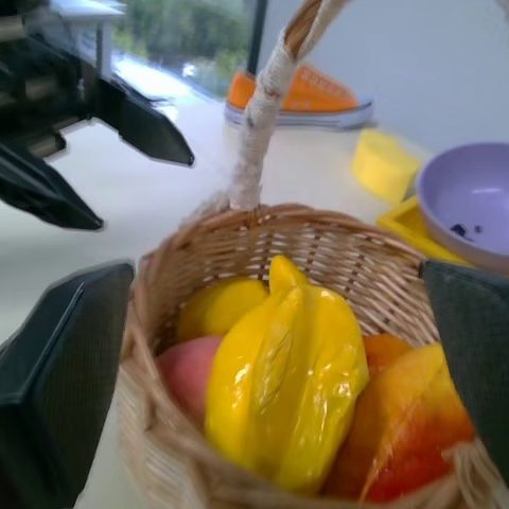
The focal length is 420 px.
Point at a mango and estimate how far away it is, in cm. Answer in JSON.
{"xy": [216, 306], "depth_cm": 27.2}
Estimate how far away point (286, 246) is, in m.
0.30
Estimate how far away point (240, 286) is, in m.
0.28
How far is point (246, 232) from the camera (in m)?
0.28
